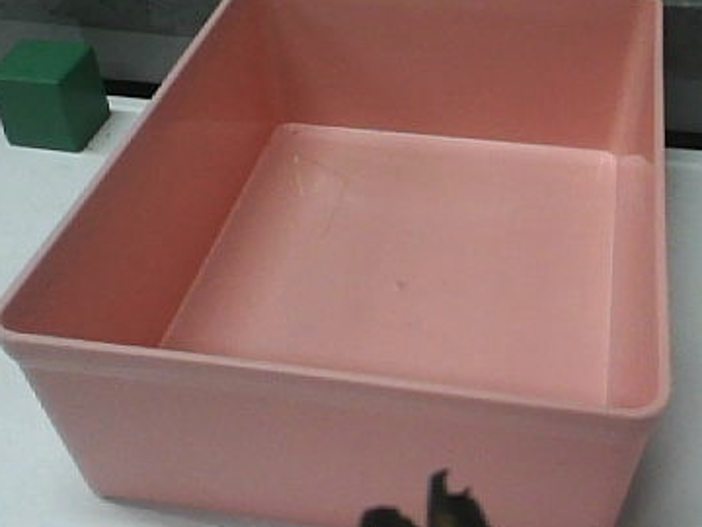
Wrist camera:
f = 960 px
What distance is the spot at pixel <289, 18> from the camera at?
[A] 586 millimeters
[B] 359 millimeters
-> A
Tell me the distance from the viewpoint to the spot at pixel <431, 192>.
[A] 569 millimeters
[B] 160 millimeters
[C] 373 millimeters
[D] 245 millimeters
-> A
Estimate, in the real 3D scene, the distance from the spot at pixel <168, 309> to the spot at pixel <188, 397>.
[A] 147 millimeters
[B] 277 millimeters
-> A
